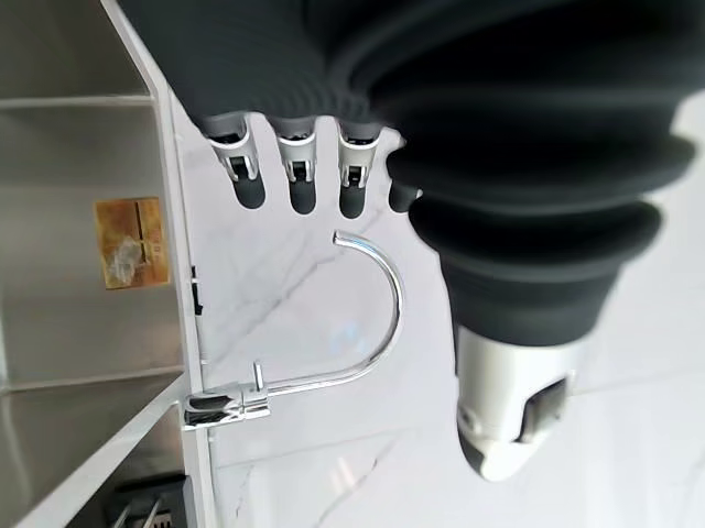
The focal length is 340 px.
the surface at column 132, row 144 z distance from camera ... 42 cm
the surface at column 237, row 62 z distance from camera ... 6 cm
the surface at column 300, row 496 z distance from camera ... 55 cm
